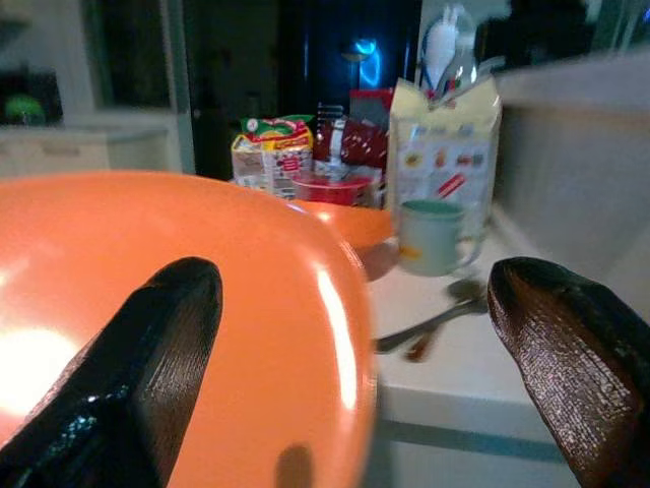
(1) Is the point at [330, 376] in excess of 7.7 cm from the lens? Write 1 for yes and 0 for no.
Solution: 1
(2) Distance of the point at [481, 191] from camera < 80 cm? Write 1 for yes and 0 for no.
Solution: 1
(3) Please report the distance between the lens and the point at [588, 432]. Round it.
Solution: Roughly 7 cm.
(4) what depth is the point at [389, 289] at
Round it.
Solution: The depth is 47 cm.
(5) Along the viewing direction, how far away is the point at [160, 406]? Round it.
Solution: It's 6 cm away.
